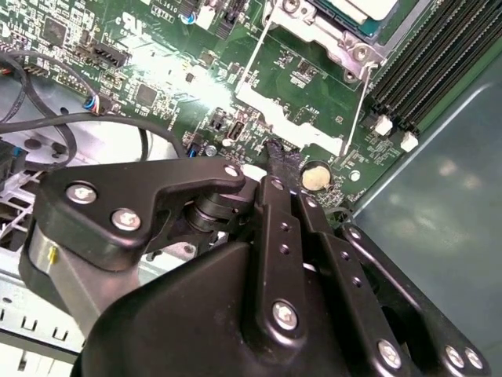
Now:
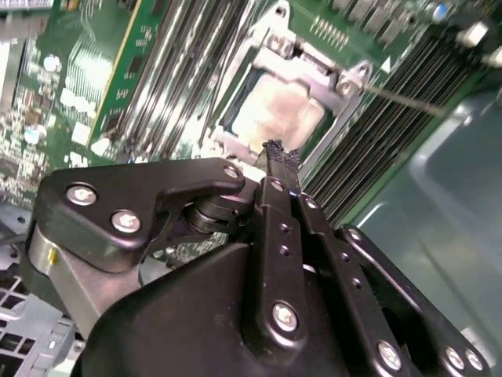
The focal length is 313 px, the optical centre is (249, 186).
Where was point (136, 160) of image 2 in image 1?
[201, 10]
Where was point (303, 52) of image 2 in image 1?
out of view
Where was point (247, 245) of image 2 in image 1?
on the gripper
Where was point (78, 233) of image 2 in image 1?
on the gripper
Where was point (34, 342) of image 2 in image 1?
hidden
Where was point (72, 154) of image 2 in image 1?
[125, 14]
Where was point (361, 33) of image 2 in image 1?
out of view
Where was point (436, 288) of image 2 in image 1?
out of view
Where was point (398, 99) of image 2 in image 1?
out of view
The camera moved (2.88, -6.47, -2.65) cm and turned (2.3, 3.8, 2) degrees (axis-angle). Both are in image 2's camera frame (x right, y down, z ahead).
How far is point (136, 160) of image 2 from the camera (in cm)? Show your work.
Match in image 1: (201, 10)
Lens distortion: small
With the camera's turn undone = (201, 10) rotated by (-2.3, -3.8, -2) degrees = (175, 26)
Parallax in y = 26 - 160 = -134 px
Pixels from centre = 26 - 186 = -160 px
Depth = (focal length * move down - pixels from centre * move ahead) / parallax = (313 * (-6.47) - (-160) * (-2.65)) / (-134) = (-2025.11 - 424) / (-134) = -2449.11 / (-134) = 18.3 cm
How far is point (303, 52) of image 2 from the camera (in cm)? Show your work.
Match in image 1: out of view, so can't triangulate
Estimated depth ~ 16.5 cm
